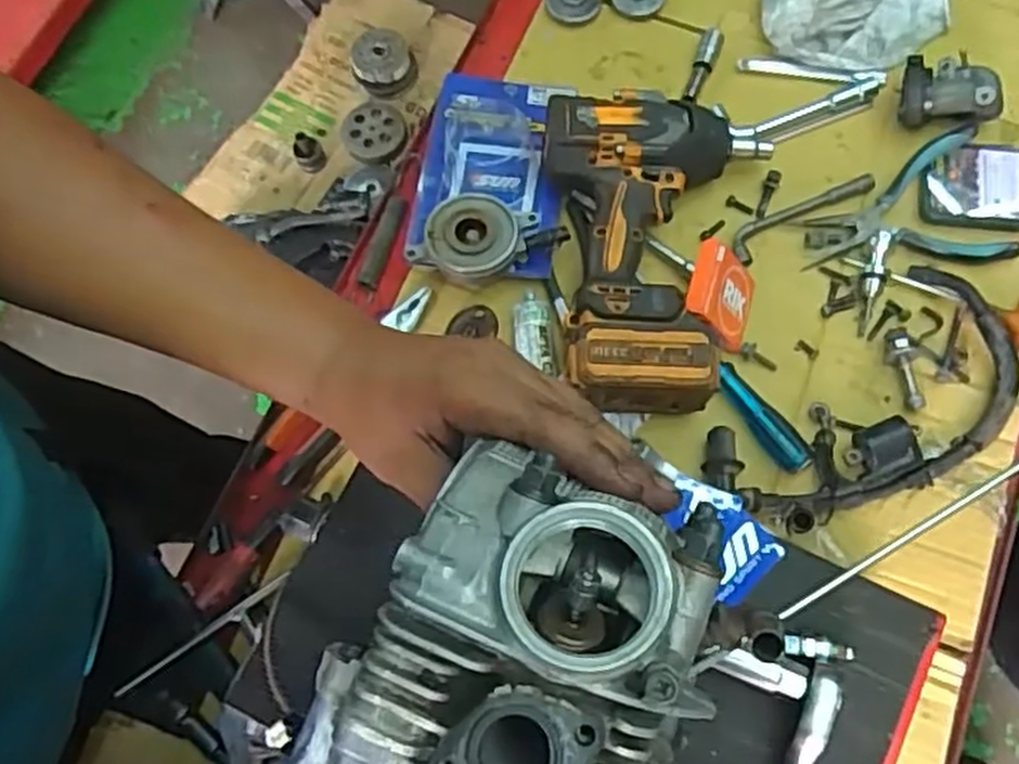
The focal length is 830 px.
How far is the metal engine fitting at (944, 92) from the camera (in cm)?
74.3
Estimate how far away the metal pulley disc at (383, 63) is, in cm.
158.5
